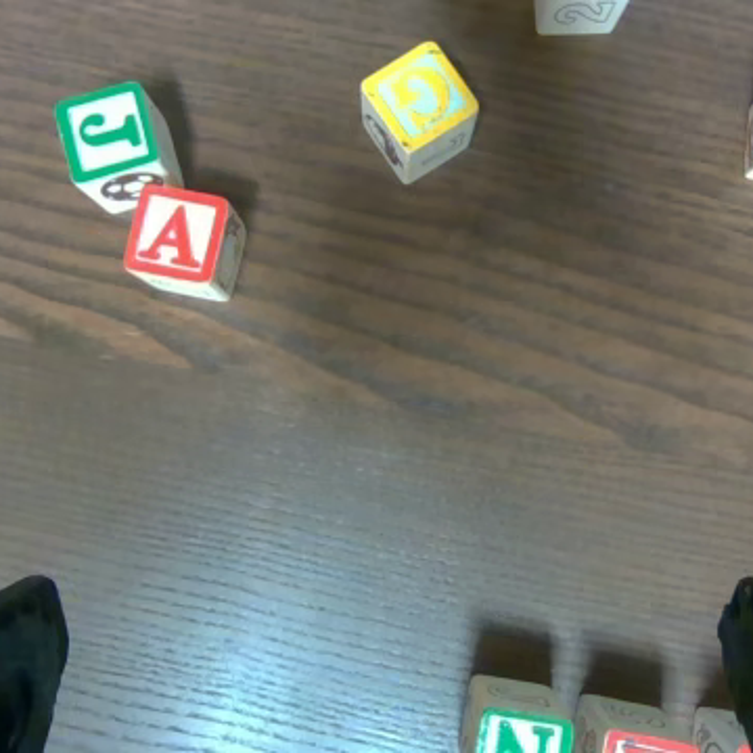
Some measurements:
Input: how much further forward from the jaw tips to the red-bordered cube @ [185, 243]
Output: 14.8 centimeters
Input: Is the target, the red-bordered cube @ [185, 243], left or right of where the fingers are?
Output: left
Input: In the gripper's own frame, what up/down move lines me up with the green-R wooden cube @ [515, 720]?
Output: down by 11.6 centimeters
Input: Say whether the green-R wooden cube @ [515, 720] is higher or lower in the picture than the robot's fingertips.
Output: lower
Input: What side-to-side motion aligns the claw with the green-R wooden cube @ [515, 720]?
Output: right by 4.0 centimeters
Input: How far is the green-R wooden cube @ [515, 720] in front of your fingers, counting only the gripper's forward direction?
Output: 7.2 centimeters
